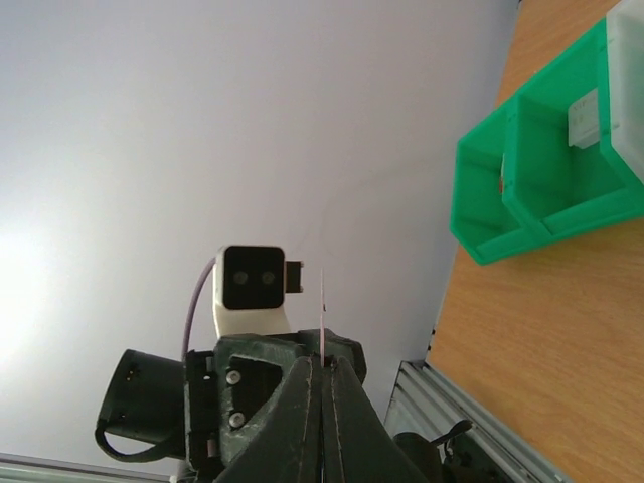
### Give me the depth of the surface at (269, 206).
[A] 67.1 centimeters
[B] 41.3 centimeters
A

### Give me the depth of the surface at (152, 85).
[A] 119.8 centimeters
[B] 61.5 centimeters
B

### Give me the depth of the surface at (494, 351).
[A] 82.6 centimeters
[B] 50.5 centimeters
B

### Give me the depth of the surface at (168, 167).
[A] 63.3 centimeters
[B] 38.2 centimeters
A

### Give me the depth of the surface at (626, 216).
[A] 33.8 centimeters
[B] 49.7 centimeters
A

